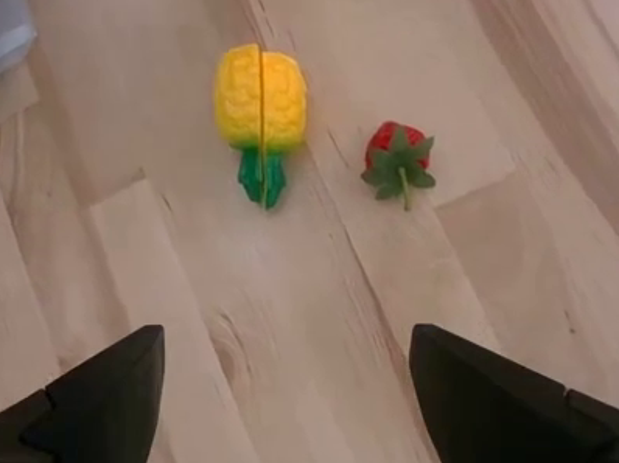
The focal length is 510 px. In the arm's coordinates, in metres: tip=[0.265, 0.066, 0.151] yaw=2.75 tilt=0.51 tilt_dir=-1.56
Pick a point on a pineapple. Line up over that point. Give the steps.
Pineapple: at (263, 107)
Going straight down, the gripper lands at: (334, 326)
Gap right in the image ≈ -0.031 m
Gap up in the image ≈ 0.106 m
Image right, in the arm's axes = (cos(yaw), sin(yaw)) = (cos(2.75), sin(2.75)) = (-0.924, 0.382)
Image up, in the arm's axes = (-sin(yaw), cos(yaw)) = (-0.382, -0.924)
Move = gap right · image right + gap up · image up = -0.031 · (-0.924, 0.382) + 0.106 · (-0.382, -0.924) = (-0.012, -0.110) m
New position = tip + move = (0.265, 0.066) + (-0.012, -0.110) = (0.253, -0.044) m
Distance to move = √((-0.012)² + (-0.110)²) = 0.111 m
Lined up already (within 0.02 m)? 0.111 ≥ 0.02, so no
